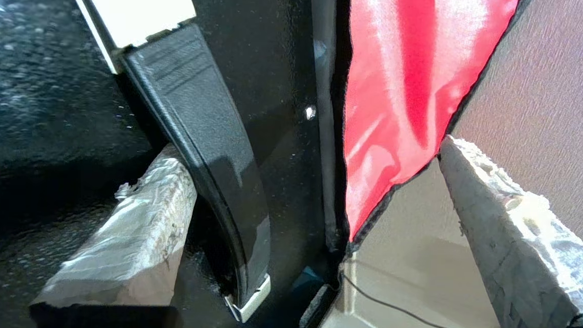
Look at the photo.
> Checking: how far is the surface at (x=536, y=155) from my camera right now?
32.2 cm
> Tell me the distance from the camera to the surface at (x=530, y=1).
25.7 cm
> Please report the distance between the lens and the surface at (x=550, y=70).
27.6 cm
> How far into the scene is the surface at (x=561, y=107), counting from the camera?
28.6 cm
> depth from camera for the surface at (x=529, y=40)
27.5 cm
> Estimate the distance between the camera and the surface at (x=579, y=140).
28.9 cm
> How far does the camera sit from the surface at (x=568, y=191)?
32.0 cm
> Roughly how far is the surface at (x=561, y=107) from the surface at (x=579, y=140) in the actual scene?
3.5 cm
